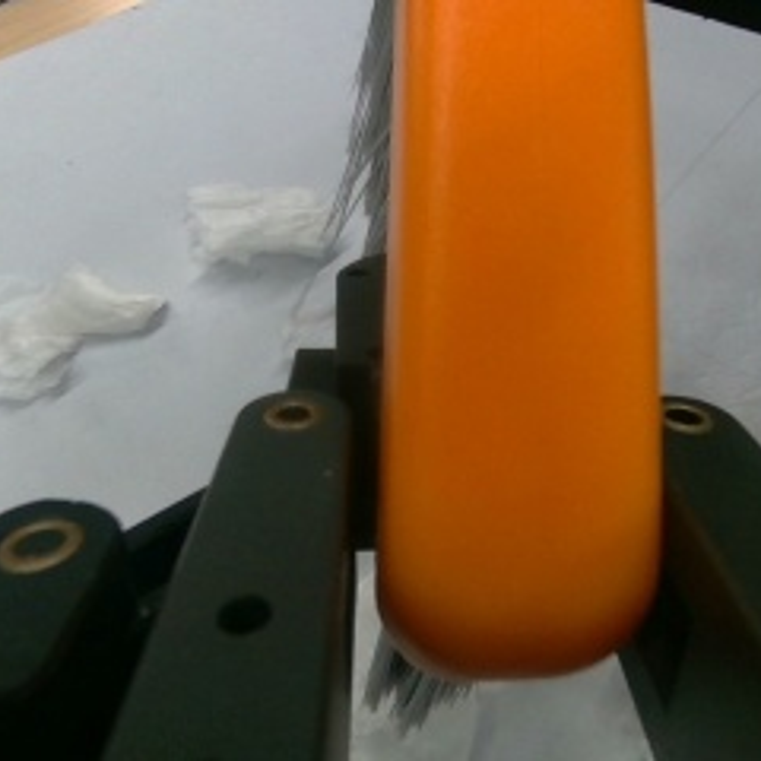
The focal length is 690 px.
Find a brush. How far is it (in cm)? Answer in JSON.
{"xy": [499, 182], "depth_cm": 7.0}
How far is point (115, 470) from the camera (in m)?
0.185
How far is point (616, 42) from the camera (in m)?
0.072
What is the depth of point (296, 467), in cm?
7.4
